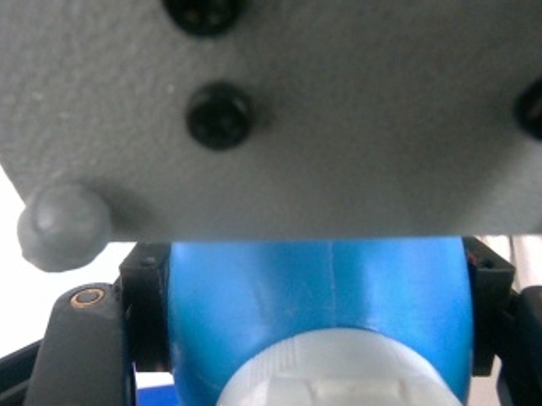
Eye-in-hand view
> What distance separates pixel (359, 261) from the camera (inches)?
2.5 in.
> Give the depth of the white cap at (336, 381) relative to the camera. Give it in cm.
5.2 cm.
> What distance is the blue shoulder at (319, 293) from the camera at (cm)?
6.3 cm.
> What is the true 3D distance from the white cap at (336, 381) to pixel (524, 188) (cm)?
3.9 cm.
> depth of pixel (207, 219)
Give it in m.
0.045 m.
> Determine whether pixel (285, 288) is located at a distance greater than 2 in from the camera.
Yes.
